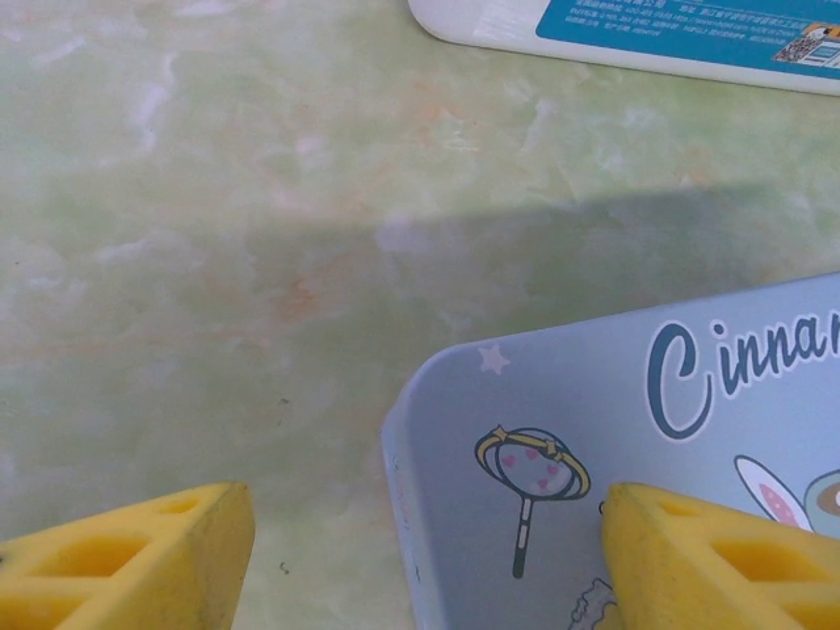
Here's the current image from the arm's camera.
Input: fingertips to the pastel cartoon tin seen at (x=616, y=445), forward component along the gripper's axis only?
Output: About 0.6 cm along the axis.
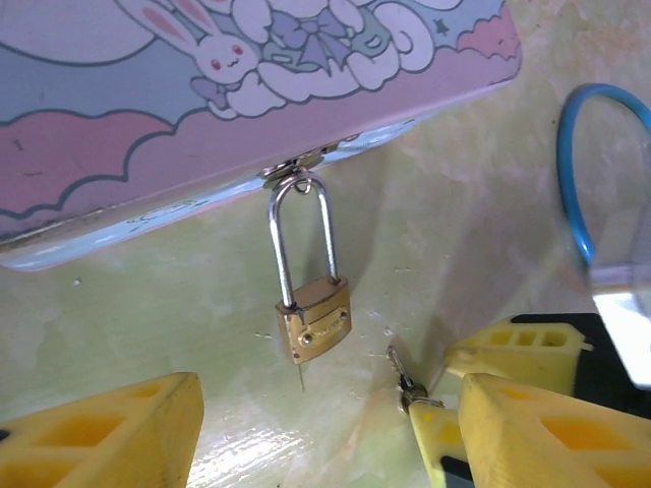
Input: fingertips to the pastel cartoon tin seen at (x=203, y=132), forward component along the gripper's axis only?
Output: About 1.2 cm along the axis.
